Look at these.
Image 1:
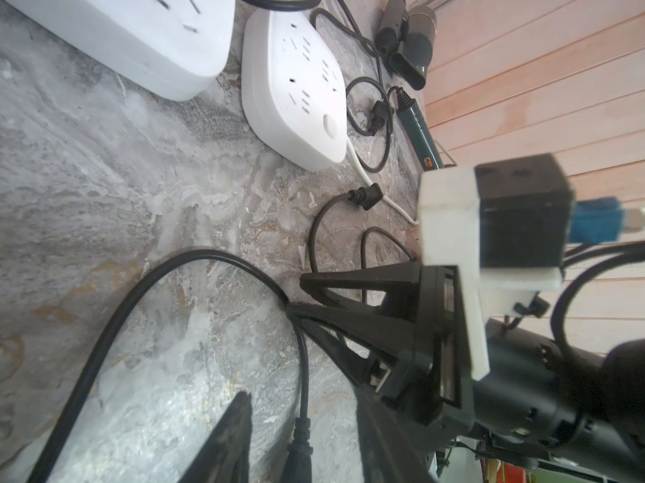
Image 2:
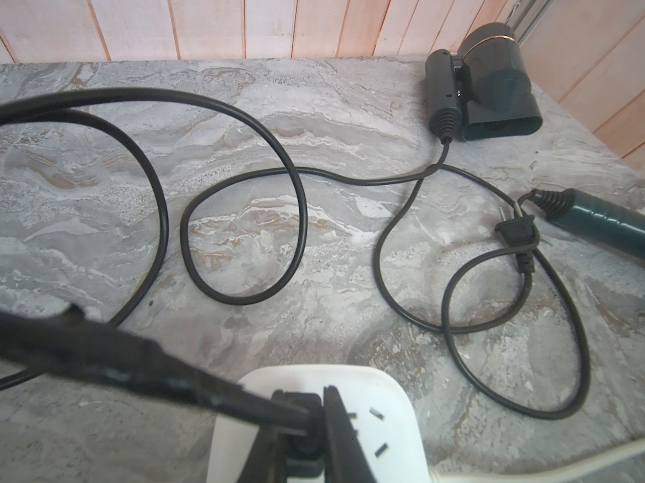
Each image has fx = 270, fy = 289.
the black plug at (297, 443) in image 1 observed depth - 7.0 inches
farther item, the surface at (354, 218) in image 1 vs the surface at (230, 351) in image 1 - The surface at (354, 218) in image 1
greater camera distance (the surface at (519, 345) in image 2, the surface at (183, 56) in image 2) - The surface at (183, 56) in image 2
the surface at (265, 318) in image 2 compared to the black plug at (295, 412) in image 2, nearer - The black plug at (295, 412) in image 2
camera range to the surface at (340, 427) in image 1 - 9.0 inches
